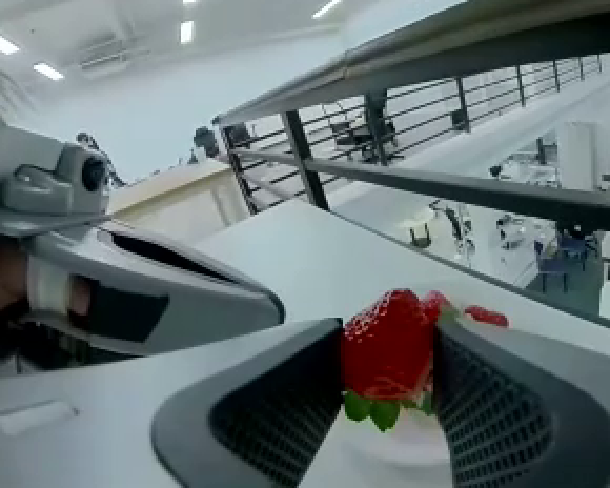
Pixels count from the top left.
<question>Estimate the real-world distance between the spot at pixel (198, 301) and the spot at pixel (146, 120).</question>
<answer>approx 818.9 cm</answer>
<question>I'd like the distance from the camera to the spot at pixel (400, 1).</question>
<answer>It's roughly 504.1 cm from the lens.</answer>
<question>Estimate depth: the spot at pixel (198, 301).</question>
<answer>I'd say 13.9 cm.</answer>
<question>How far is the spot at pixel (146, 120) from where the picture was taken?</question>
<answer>Estimated at 693.9 cm.</answer>
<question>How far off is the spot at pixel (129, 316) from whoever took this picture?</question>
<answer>About 12.9 cm from the camera.</answer>
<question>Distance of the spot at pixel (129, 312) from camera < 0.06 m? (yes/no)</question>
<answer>No.</answer>
